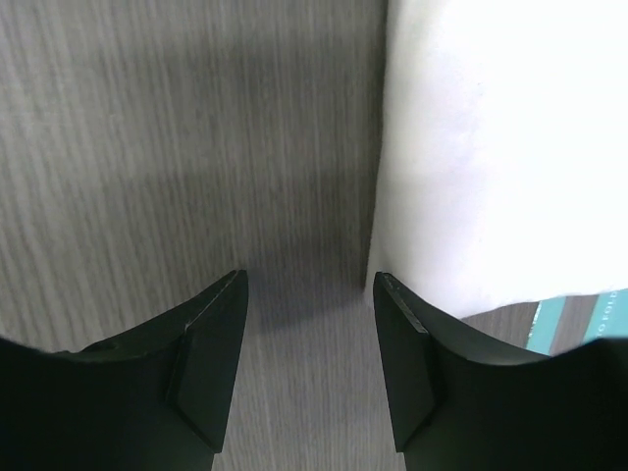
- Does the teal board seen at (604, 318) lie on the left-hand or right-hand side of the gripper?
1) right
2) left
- 1
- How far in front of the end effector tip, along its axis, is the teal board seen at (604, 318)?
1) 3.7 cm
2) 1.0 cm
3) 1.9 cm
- 1
